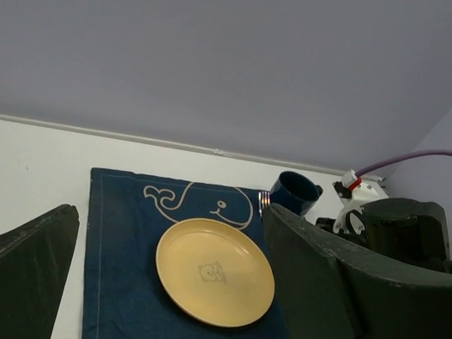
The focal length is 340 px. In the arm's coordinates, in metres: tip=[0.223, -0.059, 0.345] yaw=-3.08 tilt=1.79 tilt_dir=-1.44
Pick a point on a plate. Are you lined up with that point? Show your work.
Plate: pixel (213, 271)
Going straight down, the gripper lands: below the image
Gap right in the image ≈ 0.154 m
Gap up in the image ≈ 0.228 m
Image right, in the arm's axes = (cos(yaw), sin(yaw)) = (cos(-3.08), sin(-3.08)) = (-0.998, -0.062)
Image up, in the arm's axes = (-sin(yaw), cos(yaw)) = (0.062, -0.998)
Move = gap right × image right + gap up × image up = 0.154 × (-0.998, -0.062) + 0.228 × (0.062, -0.998) = (-0.140, -0.237) m
Goal = tip + move = (0.223, -0.059) + (-0.140, -0.237) = (0.083, -0.296) m
Distance to move = √((-0.140)² + (-0.237)²) = 0.275 m
Lined up (within 0.02 m)? 0.275 ≥ 0.02, so no
